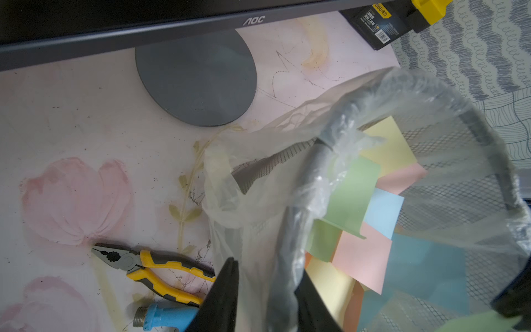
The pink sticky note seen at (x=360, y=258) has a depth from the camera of 17.2cm.
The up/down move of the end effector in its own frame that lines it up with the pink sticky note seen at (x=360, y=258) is 6.4cm down.
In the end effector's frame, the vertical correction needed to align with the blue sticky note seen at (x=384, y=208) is 3.8cm down.
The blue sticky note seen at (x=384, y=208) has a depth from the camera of 19.2cm.
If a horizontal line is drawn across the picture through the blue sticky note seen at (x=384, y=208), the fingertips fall below it.
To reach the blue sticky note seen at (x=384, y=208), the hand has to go right.
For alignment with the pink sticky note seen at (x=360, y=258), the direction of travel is right.
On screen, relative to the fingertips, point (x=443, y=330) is lower.
